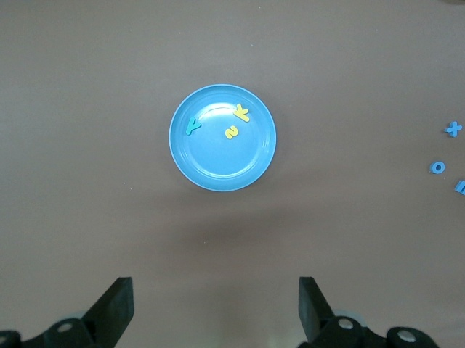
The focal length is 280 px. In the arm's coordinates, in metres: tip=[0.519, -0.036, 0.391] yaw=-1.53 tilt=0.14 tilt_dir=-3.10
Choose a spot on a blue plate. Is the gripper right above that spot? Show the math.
Blue plate: pixel (221, 128)
Going straight down, the gripper lands at: (229, 164)
Offset right in the image ≈ -0.011 m
Offset up in the image ≈ 0.069 m
Image right, in the arm's axes = (cos(yaw), sin(yaw)) = (cos(-1.53), sin(-1.53)) = (0.041, -0.999)
Image up, in the arm's axes = (-sin(yaw), cos(yaw)) = (0.999, 0.041)
Move = offset right * image right + offset up * image up = -0.011 * (0.041, -0.999) + 0.069 * (0.999, 0.041) = (0.068, 0.014) m
Target = tip + move = (0.519, -0.036) + (0.068, 0.014) = (0.587, -0.022) m
Distance to move = sqrt(0.068^2 + 0.014^2) = 0.069 m
Lined up (within 0.02 m)? 0.069 >= 0.02, so no
